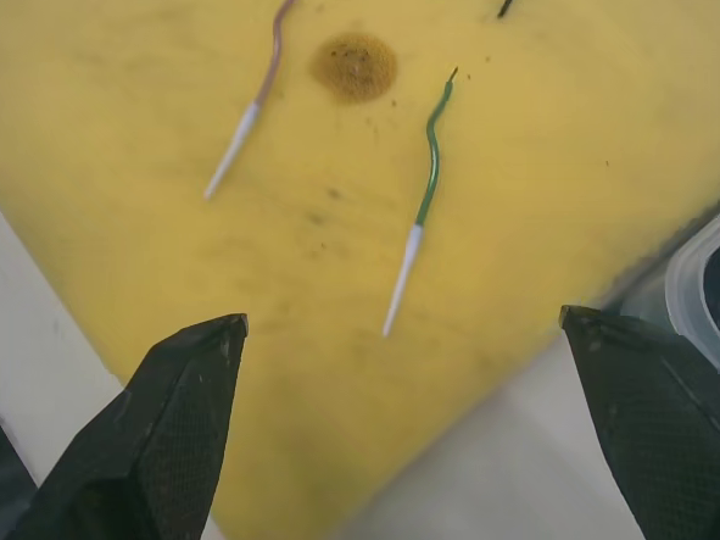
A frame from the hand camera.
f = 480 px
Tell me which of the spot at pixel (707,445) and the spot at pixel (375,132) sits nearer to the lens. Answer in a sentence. Comparing the spot at pixel (707,445) and the spot at pixel (375,132), the smaller distance from the camera belongs to the spot at pixel (707,445).
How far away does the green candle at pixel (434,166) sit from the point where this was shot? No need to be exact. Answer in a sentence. In camera coordinates, the green candle at pixel (434,166) has a depth of 0.18 metres.
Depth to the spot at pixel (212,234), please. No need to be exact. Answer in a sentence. Looking through the camera, the spot at pixel (212,234) is about 0.17 metres away.
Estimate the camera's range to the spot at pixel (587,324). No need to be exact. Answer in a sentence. The estimated depth of the spot at pixel (587,324) from the camera is 0.09 metres.
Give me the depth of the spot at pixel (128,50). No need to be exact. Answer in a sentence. From the lens, the spot at pixel (128,50) is about 0.20 metres away.
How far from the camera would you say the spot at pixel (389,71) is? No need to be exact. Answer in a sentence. Looking through the camera, the spot at pixel (389,71) is about 0.20 metres away.
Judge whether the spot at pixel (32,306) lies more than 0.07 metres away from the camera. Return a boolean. True
